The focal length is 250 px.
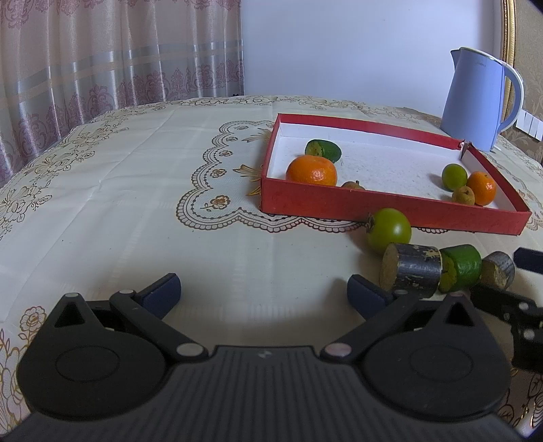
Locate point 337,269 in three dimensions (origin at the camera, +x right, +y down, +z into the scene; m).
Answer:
(0.048, 0.036, 0.163)

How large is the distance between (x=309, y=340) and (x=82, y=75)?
898 millimetres

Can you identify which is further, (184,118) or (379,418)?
(184,118)

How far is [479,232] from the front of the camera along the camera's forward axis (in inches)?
7.50

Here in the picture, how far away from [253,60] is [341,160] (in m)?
1.102

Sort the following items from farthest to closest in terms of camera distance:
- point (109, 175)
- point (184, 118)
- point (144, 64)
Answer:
point (144, 64)
point (184, 118)
point (109, 175)

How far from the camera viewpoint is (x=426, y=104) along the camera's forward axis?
0.900 m

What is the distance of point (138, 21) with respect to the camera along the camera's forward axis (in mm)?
612

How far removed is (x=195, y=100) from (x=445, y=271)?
604mm

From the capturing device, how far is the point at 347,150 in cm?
31.1

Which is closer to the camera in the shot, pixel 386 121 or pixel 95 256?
pixel 95 256

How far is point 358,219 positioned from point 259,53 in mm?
1197

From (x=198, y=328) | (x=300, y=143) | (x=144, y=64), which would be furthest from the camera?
(x=144, y=64)

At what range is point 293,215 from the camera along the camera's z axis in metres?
0.206

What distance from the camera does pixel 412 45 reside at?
2.505ft

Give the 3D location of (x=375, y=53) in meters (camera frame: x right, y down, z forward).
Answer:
(0.481, -0.707, 0.865)

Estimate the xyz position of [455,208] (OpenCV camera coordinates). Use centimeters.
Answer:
(16.5, -0.6, 17.5)

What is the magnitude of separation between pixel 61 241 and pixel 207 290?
15.5 centimetres

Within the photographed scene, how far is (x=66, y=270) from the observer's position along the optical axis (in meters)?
0.151

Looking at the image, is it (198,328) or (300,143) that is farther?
(300,143)

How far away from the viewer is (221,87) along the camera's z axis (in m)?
1.150

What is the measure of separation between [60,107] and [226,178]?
65.7cm

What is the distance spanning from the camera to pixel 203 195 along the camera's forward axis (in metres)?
0.233
